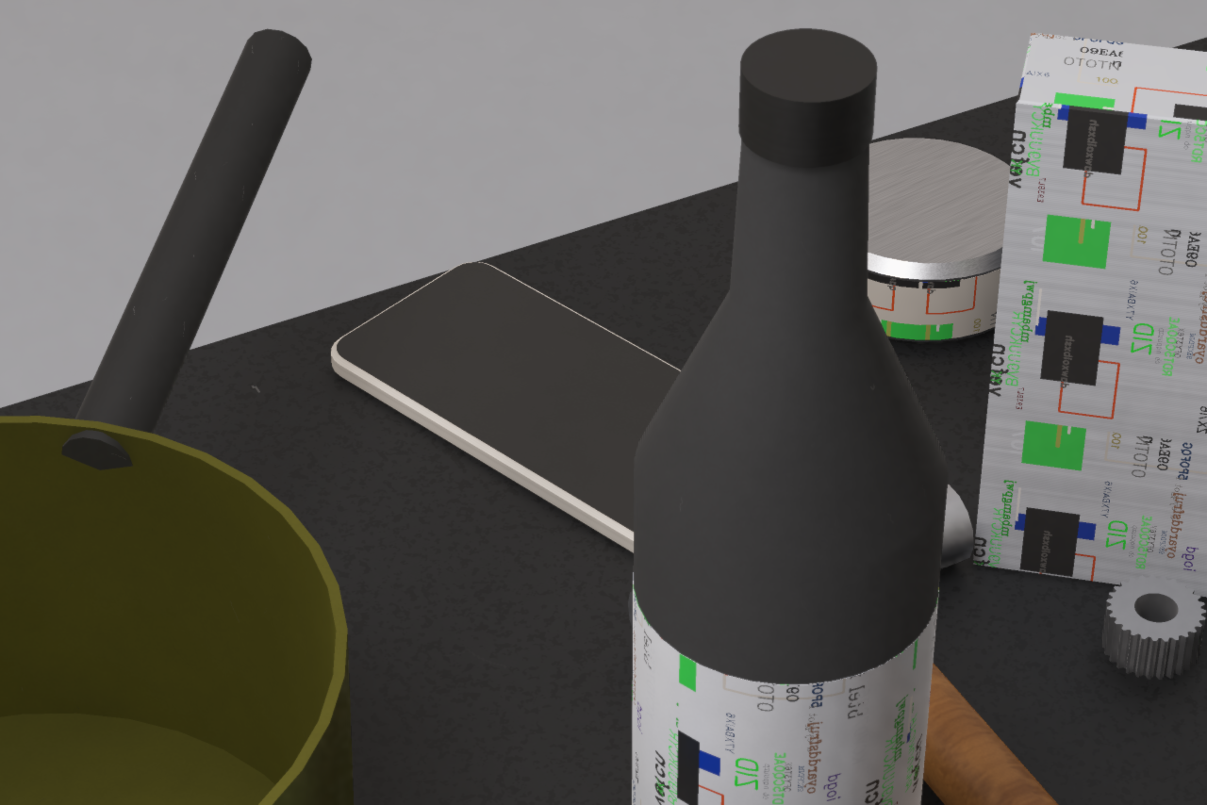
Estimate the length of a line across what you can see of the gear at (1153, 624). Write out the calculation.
Actual size: about 3.3 cm
Endpoints: (1147, 678), (1160, 578)
Apparent size = sqrt((1160 - 1147)^2 + (678 - 578)^2) = 101 px
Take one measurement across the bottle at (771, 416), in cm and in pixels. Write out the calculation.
Actual size: about 6.5 cm
Endpoints: (654, 416), (927, 418)
Apparent size = sqrt((927 - 654)^2 + (418 - 416)^2) = 273 px
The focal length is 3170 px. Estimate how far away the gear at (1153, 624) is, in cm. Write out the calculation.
Distance from the camera = focal length * actual size / apparent size = 3170 * 3.3 / 101 = 103.6 cm
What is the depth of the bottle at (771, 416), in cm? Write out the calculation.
Distance from the camera = focal length * actual size / apparent size = 3170 * 6.5 / 273 = 75.5 cm
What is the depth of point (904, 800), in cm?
80.7
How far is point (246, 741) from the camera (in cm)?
93.7
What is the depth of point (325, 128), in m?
2.517
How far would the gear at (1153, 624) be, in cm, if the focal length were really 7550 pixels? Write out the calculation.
Distance from the camera = focal length * actual size / apparent size = 7550 * 3.3 / 101 = 246.7 cm
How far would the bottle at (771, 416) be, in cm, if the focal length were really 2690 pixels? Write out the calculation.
Distance from the camera = focal length * actual size / apparent size = 2690 * 6.5 / 273 = 64.0 cm
